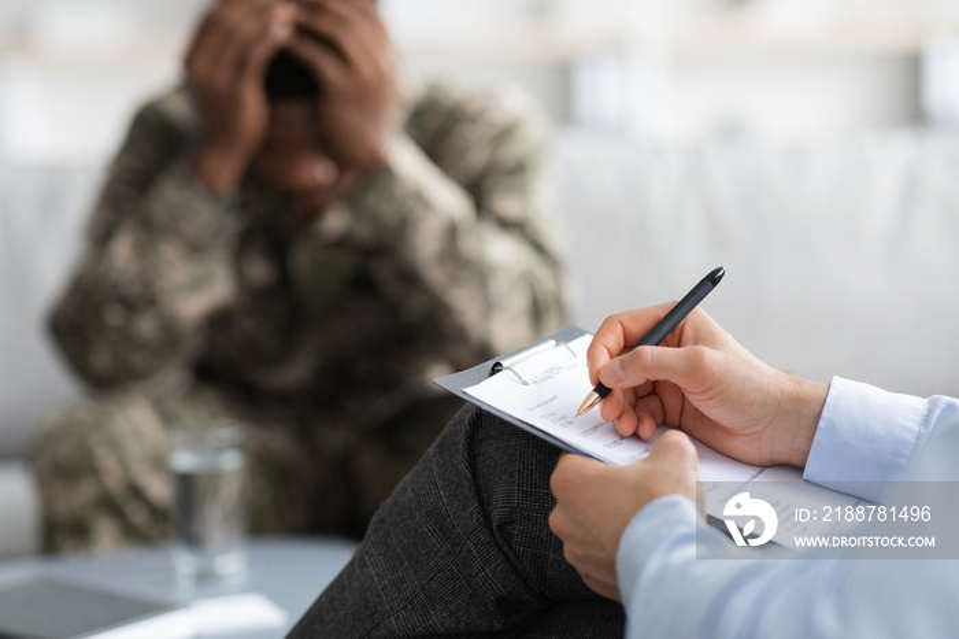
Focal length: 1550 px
**Estimate the camera's range to the white paper form at (621,450). Answer in a sentence.**
The white paper form at (621,450) sits about 93.5 centimetres away.

**What does the black pen at (662,329) measure across? Answer in a sentence.**
My estimate is 1.0 centimetres.

**Any idea how wide the glass of water at (208,502) is? Tell me briefly.**
Roughly 6.8 centimetres.

**what is distance between the white paper form at (621,450) and the black pen at (662,329)
Tell me briefly.**
Looks like 9.3 centimetres.

